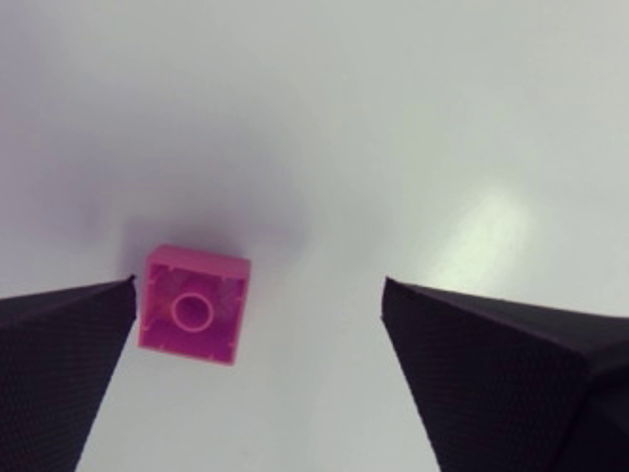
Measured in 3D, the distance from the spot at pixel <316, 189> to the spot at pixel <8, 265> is 12.3 cm.
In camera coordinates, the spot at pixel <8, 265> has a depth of 13.8 cm.
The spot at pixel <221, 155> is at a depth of 14.0 cm.
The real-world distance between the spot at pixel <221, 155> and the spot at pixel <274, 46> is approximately 4.2 cm.
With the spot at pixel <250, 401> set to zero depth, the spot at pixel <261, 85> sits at -2.3 cm.
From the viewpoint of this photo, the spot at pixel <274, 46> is 13.4 cm away.
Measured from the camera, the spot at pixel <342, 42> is 13.7 cm away.
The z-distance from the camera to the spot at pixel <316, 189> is 14.6 cm.
